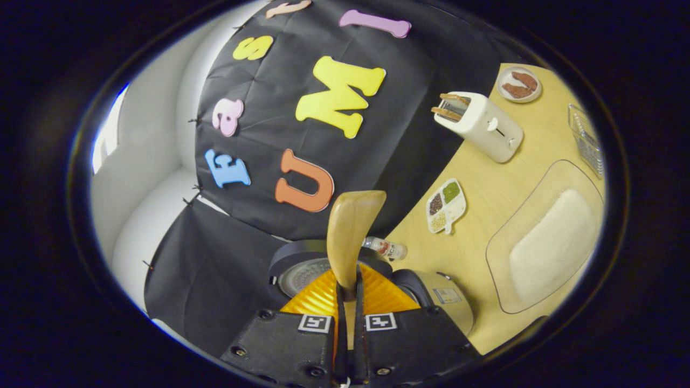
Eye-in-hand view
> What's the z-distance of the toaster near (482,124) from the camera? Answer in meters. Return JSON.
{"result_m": 0.241}
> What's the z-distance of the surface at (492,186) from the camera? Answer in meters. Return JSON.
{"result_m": 0.334}
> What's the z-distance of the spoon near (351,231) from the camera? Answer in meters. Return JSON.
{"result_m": 0.087}
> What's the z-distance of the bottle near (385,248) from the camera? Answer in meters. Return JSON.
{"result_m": 0.533}
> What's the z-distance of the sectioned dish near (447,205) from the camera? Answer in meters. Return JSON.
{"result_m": 0.495}
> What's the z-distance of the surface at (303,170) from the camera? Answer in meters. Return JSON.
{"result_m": 0.723}
